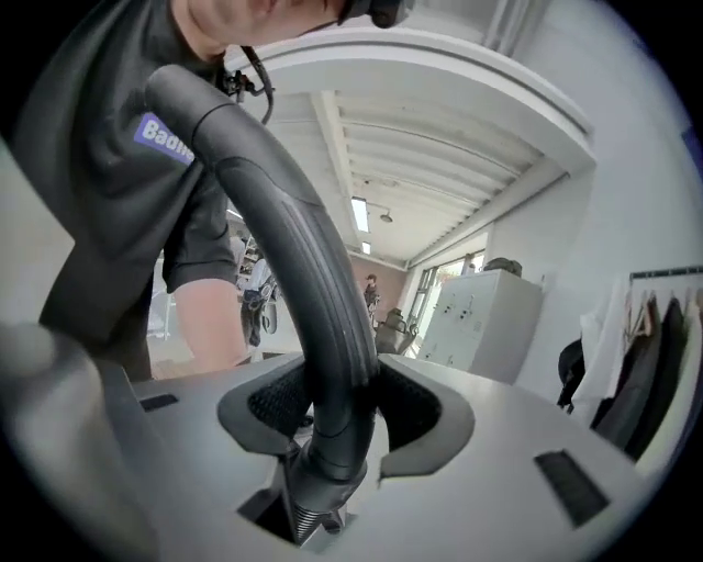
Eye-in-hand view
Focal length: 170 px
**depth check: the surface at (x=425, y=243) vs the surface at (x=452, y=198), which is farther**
the surface at (x=425, y=243)

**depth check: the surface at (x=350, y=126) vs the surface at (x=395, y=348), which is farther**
the surface at (x=395, y=348)

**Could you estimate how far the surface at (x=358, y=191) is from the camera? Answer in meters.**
around 2.48m

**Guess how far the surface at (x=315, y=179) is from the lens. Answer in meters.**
around 2.46m

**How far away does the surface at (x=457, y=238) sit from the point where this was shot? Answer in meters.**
around 2.38m

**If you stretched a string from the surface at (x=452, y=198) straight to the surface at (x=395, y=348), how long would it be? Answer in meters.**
around 2.23m

